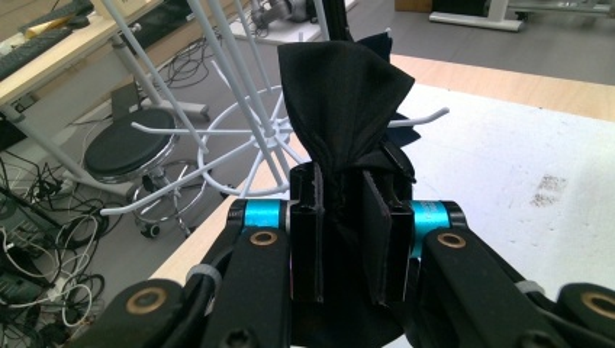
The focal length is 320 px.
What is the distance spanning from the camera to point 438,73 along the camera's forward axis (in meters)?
0.568

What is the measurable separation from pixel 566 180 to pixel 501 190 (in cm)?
7.1

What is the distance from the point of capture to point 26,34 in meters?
1.226

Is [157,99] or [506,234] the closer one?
[506,234]

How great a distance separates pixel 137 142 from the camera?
1.014 meters

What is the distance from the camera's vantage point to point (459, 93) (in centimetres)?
49.4

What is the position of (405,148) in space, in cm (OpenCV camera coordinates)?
(13.6, -3.6, 44.1)

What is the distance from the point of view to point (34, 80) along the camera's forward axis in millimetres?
992

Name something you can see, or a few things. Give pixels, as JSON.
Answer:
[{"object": "white hook", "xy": [425, 121]}]

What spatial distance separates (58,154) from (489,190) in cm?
172.9

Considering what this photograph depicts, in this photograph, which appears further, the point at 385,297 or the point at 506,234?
the point at 506,234

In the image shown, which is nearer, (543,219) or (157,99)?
(543,219)

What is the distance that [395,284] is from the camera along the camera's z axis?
79mm

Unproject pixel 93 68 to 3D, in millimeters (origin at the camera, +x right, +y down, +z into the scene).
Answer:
(-1067, -523, 1554)

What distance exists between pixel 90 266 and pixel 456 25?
2238 mm

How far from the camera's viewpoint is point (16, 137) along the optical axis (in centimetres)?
207.9

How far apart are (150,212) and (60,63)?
0.627m

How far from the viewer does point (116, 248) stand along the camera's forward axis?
129.3 centimetres
